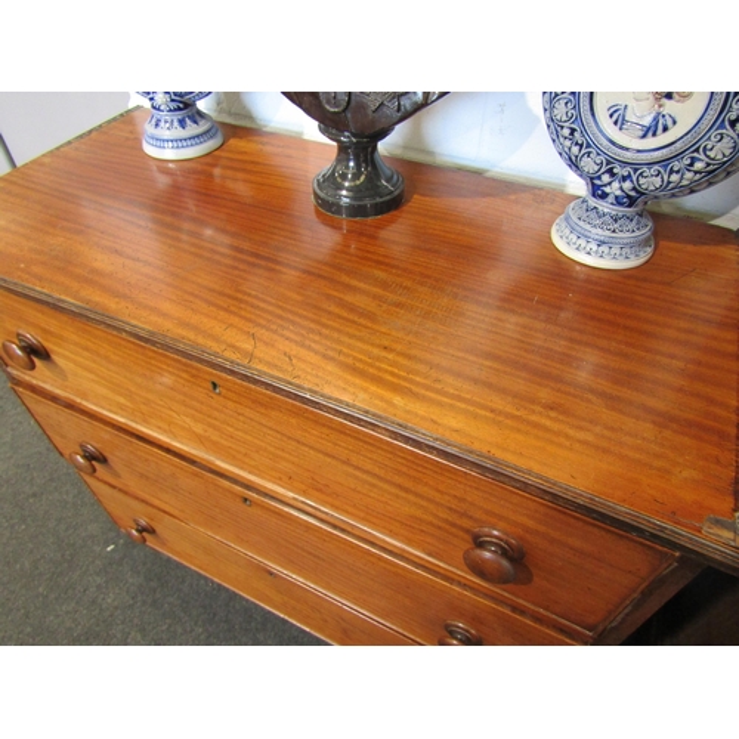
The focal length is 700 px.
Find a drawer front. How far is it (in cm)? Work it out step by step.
Position in the image: (280, 535)
Edges: (22, 393), (563, 642)
Size in the image = √((563 - 22)² + (642 - 393)²) = 596 px
Actual size ≈ 81.9 cm
Depth = focal length · actual size / size in the image = 700 · 81.9 / 596 = 96.2 cm
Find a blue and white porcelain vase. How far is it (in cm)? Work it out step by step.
Position in the image: (179, 126)
Edges: (139, 93), (216, 148)
Size in the image = √((216 - 139)² + (148 - 93)²) = 95 px
Actual size ≈ 13.2 cm
Depth = focal length · actual size / size in the image = 700 · 13.2 / 95 = 97.3 cm
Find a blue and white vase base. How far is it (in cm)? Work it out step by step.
Position in the image: (603, 235)
Edges: (552, 226), (654, 244)
Size in the image = √((654 - 552)² + (244 - 226)²) = 104 px
Actual size ≈ 11.7 cm
Depth = focal length · actual size / size in the image = 700 · 11.7 / 104 = 78.7 cm
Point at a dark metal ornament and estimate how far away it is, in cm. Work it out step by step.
Position in the image: (359, 148)
Edges: (353, 218), (364, 92)
Size in the image = √((364 - 353)² + (218 - 92)²) = 126 px
Actual size ≈ 15.4 cm
Depth = focal length · actual size / size in the image = 700 · 15.4 / 126 = 85.6 cm
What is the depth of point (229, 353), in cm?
72.2
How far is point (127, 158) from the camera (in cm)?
99.6
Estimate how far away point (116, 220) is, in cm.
87.3
